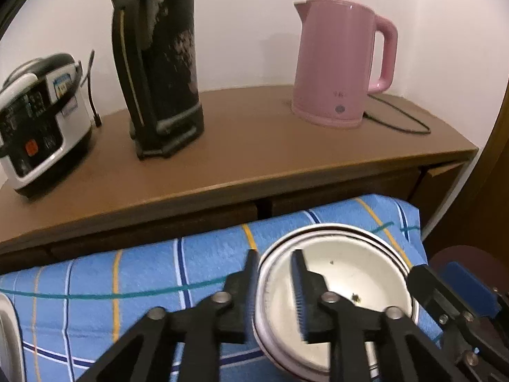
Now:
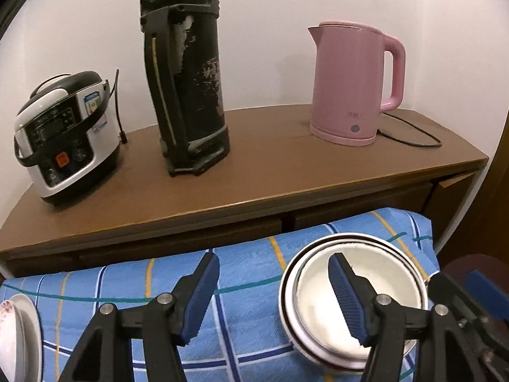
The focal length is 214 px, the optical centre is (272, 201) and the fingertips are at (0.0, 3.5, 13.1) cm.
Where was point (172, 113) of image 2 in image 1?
[140, 91]
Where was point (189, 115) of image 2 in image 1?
[158, 92]
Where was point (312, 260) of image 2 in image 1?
[287, 255]
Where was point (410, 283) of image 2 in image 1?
[399, 280]
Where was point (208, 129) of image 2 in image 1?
[179, 107]
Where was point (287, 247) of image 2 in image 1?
[261, 237]
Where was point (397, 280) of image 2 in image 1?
[384, 276]
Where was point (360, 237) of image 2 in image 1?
[343, 229]
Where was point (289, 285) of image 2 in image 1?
[261, 282]
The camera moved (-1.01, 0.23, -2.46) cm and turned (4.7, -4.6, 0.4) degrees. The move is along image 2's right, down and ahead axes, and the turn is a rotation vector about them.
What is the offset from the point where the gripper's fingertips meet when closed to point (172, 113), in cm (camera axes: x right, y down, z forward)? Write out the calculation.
Match in image 1: (140, 91)
Lens distortion: too large to triangulate
Estimated depth ≈ 22.6 cm
Right of the camera ≈ -12.2 cm
Down from the camera ≈ -10.8 cm
Offset = (right, down, depth) - fingertips = (-12.2, -10.8, 22.6) - (0.0, 3.5, 13.1) = (-12.2, -14.3, 9.5) cm
Would closing now pinch that exact spot? no
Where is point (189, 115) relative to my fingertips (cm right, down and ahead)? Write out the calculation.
Match in image 1: (158, 92)
Lens distortion: too large to triangulate
Estimated depth ≈ 24.7 cm
Right of the camera ≈ -10.8 cm
Down from the camera ≈ -11.2 cm
Offset = (right, down, depth) - fingertips = (-10.8, -11.2, 24.7) - (0.0, 3.5, 13.1) = (-10.8, -14.7, 11.6) cm
Would closing now pinch that exact spot? no
